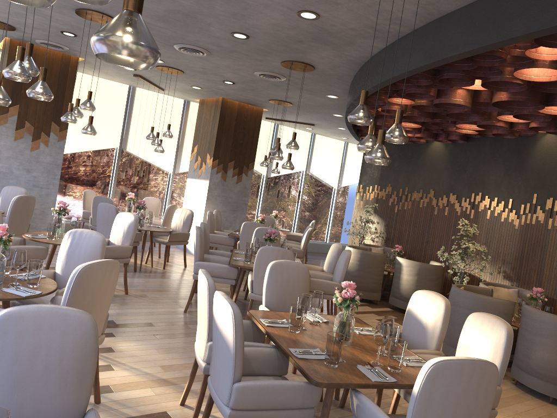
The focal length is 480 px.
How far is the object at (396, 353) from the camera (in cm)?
283.5
